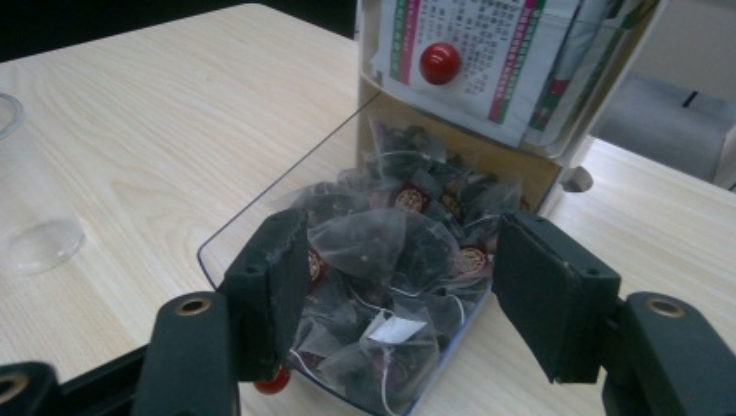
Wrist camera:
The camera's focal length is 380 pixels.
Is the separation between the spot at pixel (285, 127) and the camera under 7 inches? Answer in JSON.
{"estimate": false}
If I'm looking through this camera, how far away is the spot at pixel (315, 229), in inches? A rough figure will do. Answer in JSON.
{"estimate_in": 7}
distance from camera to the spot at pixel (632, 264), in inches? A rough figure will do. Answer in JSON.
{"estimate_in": 11}
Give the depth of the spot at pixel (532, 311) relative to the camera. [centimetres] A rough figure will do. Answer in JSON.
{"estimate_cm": 8}
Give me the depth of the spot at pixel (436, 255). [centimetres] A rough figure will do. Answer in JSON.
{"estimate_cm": 20}
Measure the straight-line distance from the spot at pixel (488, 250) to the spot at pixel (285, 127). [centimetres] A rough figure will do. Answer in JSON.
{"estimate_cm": 23}
